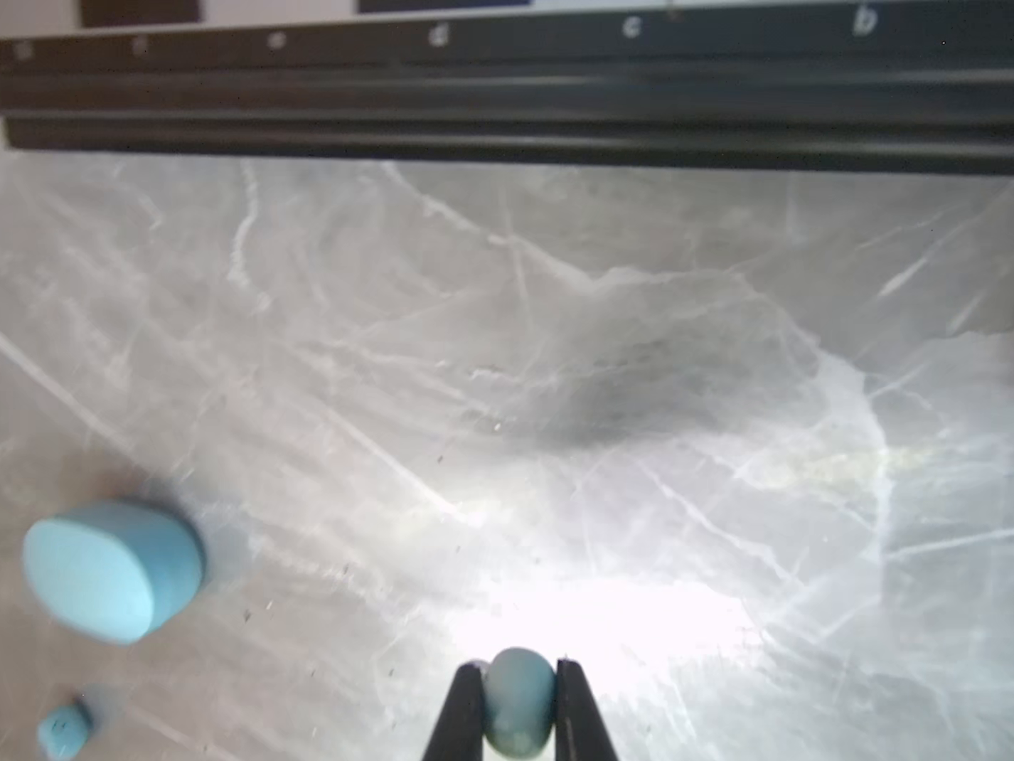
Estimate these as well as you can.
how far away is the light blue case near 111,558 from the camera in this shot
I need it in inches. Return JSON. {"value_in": 6.4}
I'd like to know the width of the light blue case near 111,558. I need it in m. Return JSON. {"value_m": 0.060}
